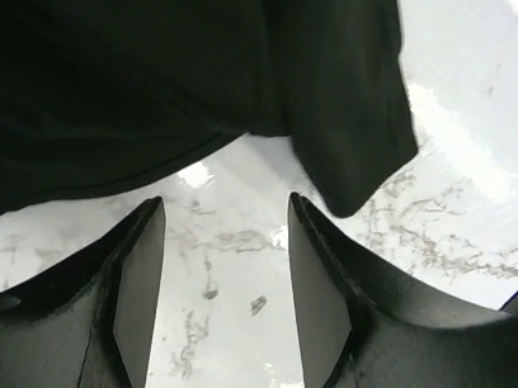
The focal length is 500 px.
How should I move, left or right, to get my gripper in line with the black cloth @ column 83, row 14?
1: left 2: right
1: left
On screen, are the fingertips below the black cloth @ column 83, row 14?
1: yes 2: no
1: yes
